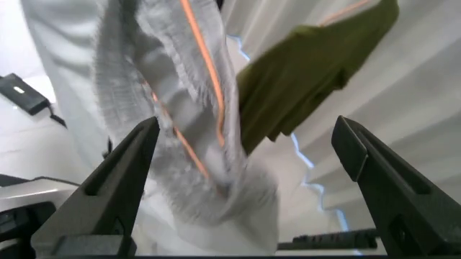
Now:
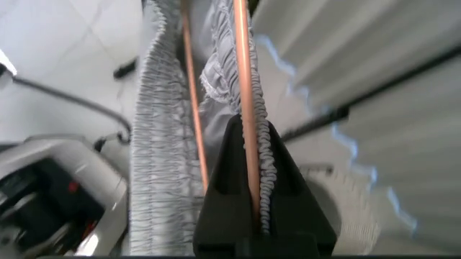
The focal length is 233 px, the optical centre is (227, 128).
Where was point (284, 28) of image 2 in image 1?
[309, 123]
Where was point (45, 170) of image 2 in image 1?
[38, 215]
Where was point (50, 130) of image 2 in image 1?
[62, 170]
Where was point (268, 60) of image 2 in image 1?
[288, 149]
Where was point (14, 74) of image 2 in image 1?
[54, 110]
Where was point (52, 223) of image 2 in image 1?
out of view
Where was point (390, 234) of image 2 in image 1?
out of view
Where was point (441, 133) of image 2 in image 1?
out of view
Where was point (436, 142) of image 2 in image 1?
out of view
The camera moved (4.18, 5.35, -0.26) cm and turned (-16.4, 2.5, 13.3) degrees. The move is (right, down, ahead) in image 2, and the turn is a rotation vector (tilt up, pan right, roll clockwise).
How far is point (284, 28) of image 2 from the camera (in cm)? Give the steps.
Match in image 1: (309, 123)
Lens distortion: small
Without the rotation = (309, 123) rotated by (16.4, -2.5, -13.3) degrees = (291, 36)
Parallax in y = 36 - 28 = 8 px, too small to triangulate
Depth by eye ~ 134.6 cm
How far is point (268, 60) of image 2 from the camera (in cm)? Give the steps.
Match in image 1: (288, 149)
Lens distortion: small
Without the rotation = (288, 149) rotated by (16.4, -2.5, -13.3) degrees = (274, 69)
Parallax in y = 69 - 60 = 9 px, too small to triangulate
Depth by eye ~ 148.9 cm
